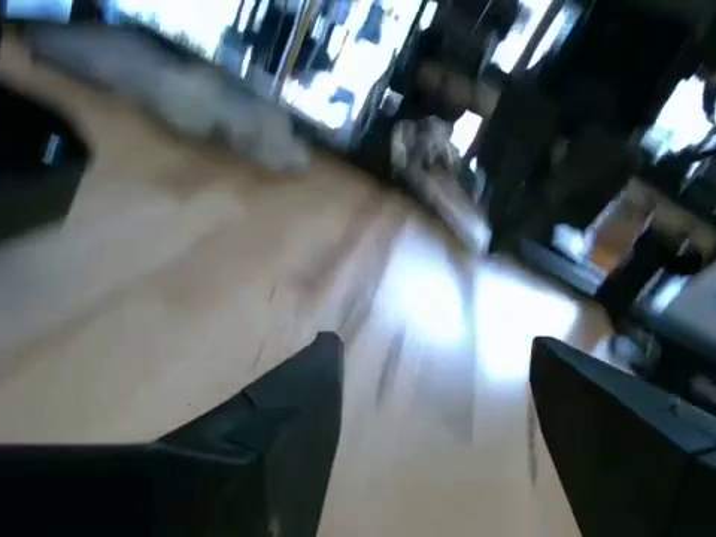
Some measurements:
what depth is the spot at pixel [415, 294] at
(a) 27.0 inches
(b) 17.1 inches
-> b
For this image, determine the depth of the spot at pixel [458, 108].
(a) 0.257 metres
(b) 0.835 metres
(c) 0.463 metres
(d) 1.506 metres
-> a
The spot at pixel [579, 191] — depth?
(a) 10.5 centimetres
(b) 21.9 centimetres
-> b
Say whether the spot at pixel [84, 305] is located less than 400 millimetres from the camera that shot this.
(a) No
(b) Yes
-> b
